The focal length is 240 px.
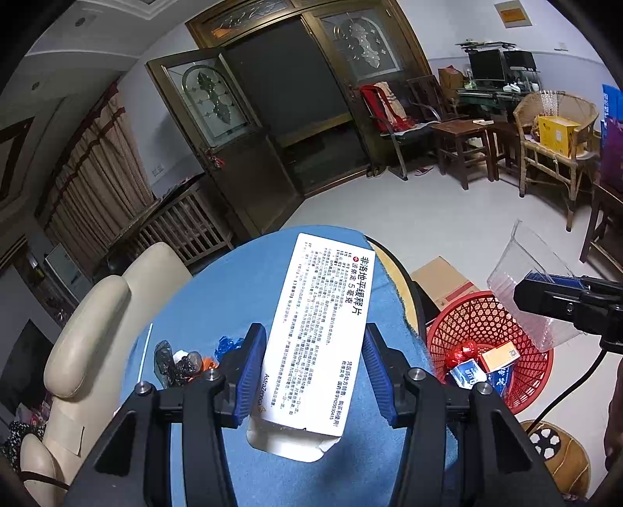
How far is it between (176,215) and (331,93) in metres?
2.132

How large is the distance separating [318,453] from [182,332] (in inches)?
26.82

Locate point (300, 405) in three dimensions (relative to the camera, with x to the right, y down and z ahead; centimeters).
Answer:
(-0.5, 6.2, 9.5)

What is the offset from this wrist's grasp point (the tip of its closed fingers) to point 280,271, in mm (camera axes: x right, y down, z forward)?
(-84, -22, 525)

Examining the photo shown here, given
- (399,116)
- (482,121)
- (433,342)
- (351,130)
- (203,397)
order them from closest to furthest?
(203,397) < (433,342) < (482,121) < (399,116) < (351,130)

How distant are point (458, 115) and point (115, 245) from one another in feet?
13.847

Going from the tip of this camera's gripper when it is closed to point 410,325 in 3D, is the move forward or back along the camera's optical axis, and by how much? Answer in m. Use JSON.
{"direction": "forward", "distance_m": 0.220}

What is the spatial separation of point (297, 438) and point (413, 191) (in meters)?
2.184

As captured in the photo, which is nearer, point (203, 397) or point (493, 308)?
point (203, 397)

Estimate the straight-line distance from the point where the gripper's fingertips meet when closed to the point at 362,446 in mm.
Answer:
246

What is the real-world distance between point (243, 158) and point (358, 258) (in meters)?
2.256

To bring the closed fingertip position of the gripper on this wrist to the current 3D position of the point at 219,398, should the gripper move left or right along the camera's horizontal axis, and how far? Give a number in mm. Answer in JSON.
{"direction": "left", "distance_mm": 30}

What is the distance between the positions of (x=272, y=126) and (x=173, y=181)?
1.383 m

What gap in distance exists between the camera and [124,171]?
223.9 centimetres

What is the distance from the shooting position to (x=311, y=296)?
11.9cm

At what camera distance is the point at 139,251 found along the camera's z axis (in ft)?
7.410

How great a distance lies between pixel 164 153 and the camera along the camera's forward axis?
2.260 m

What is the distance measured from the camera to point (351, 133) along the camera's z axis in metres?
2.562

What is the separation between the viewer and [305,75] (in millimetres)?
2039

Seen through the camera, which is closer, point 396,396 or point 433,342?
point 396,396

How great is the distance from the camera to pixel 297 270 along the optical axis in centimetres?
12.4

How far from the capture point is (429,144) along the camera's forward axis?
2.328 meters

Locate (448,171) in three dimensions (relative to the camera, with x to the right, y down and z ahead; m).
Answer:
(1.345, -0.932, 1.935)

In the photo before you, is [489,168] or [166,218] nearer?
[489,168]

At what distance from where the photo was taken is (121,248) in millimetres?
2236

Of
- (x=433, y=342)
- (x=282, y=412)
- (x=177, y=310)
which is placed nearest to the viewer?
(x=282, y=412)

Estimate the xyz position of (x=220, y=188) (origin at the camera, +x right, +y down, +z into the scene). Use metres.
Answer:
(-0.766, -0.666, 1.858)
